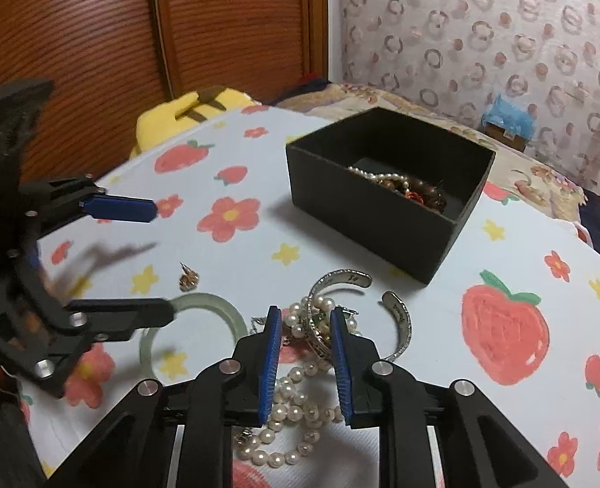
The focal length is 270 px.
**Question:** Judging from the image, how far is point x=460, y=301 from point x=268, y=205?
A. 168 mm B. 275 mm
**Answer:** A

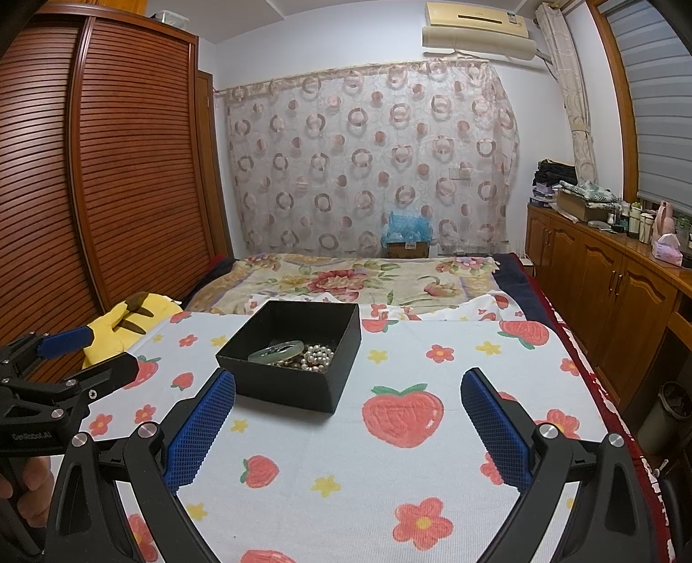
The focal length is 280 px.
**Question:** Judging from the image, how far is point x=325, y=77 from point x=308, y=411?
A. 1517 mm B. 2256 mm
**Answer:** B

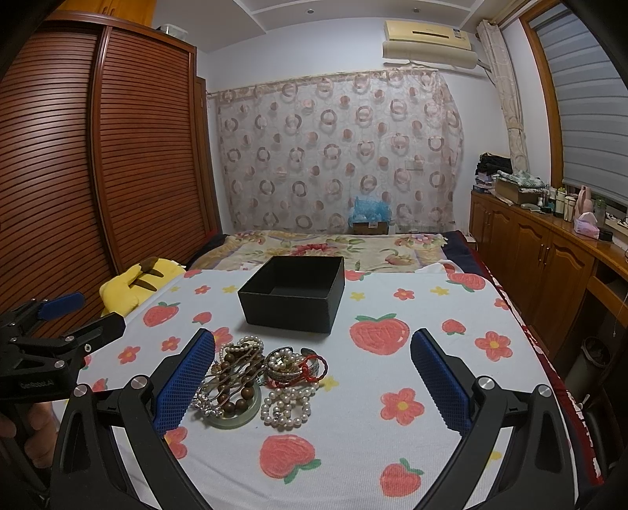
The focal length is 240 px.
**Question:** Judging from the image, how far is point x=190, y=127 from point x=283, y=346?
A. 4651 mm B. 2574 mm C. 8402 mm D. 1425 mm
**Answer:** D

